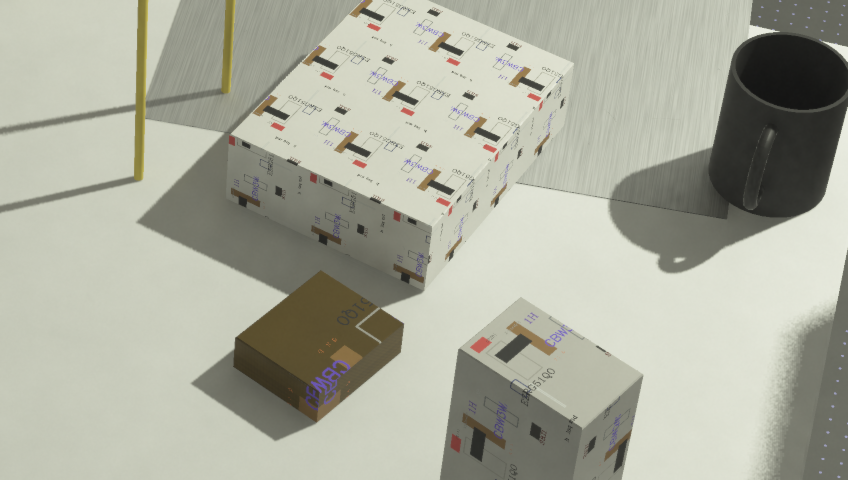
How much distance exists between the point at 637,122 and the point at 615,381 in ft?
1.451

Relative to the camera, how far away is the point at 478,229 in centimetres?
198.3

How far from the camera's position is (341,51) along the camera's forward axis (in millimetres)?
2012

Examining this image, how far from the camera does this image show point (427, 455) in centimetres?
182.4

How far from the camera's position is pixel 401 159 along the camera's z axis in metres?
1.935

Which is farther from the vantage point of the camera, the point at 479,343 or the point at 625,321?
the point at 625,321

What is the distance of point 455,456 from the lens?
174.3 centimetres

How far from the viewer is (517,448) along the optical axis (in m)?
1.697

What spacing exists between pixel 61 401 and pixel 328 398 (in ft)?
0.575

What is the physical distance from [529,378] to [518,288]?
276 mm

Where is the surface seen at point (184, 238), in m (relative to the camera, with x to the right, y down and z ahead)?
(-0.168, -0.001, 1.949)

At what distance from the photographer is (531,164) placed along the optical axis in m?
2.036

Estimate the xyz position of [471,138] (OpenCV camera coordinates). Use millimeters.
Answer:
(33, -71, 1957)

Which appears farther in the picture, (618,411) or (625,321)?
(625,321)

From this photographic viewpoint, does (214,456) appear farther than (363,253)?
No

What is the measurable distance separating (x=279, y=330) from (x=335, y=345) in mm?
39

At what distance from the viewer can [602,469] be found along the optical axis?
1711 mm
